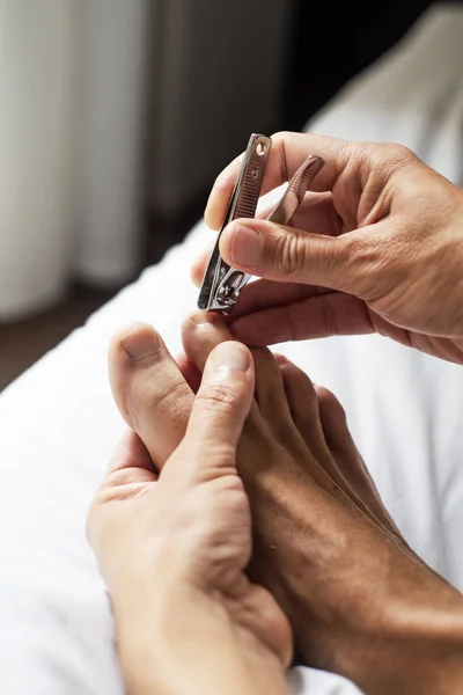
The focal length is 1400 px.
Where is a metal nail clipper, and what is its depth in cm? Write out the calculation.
Position in the image: (247, 206)
Opposite edges: (207, 308), (270, 139)
Apparent size = √((270 - 207)² + (308 - 139)²) = 180 px
True size ≈ 8.0 cm
Distance from the camera = focal length × true size / apparent size = 1400 × 8.0 / 180 = 62.2 cm
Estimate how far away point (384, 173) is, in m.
0.625
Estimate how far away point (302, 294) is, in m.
0.692
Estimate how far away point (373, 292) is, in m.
0.603
